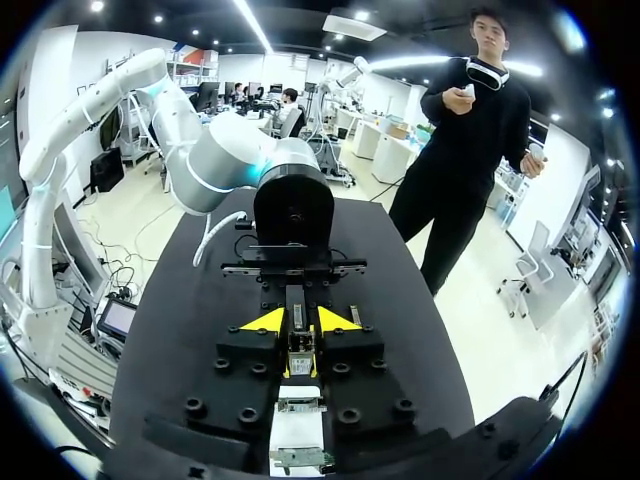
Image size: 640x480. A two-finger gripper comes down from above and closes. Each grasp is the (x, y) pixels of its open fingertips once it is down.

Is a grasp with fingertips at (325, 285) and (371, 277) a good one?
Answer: Yes

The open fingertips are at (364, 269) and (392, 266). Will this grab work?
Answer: No

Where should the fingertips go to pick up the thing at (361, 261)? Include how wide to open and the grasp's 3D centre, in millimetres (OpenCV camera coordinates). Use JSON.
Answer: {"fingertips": [[345, 270], [354, 292]], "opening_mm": 29, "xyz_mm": [43, 49, 211]}

